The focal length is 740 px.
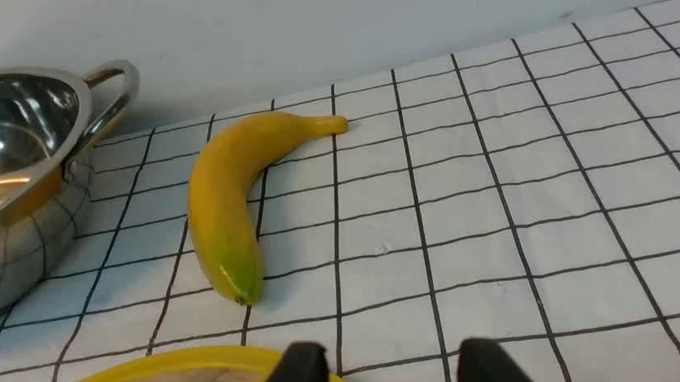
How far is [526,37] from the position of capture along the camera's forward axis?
0.539m

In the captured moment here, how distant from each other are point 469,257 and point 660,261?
85 mm

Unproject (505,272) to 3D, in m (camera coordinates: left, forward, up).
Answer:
(-0.076, 0.338, -0.038)

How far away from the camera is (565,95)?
1.508 feet

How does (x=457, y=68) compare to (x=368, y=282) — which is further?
(x=457, y=68)

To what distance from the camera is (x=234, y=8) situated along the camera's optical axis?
0.530 metres

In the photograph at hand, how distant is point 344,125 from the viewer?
1.624 feet

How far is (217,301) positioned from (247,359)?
0.210 feet

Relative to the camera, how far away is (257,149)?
0.462m

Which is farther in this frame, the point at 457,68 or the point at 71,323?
the point at 457,68

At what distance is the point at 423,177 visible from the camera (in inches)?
16.71

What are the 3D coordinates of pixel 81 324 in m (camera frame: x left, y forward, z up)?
(0.133, 0.385, -0.069)

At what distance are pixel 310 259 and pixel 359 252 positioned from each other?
0.086ft

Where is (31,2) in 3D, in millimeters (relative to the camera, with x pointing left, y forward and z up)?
(213, 524, 131)

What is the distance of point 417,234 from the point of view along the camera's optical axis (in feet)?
1.246

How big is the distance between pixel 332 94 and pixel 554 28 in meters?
0.169

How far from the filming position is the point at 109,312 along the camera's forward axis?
1.277 ft

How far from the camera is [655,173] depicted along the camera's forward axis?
14.60 inches

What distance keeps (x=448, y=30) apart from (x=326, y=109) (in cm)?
10.8

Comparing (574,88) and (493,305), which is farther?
(574,88)

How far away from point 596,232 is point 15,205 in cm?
29.0
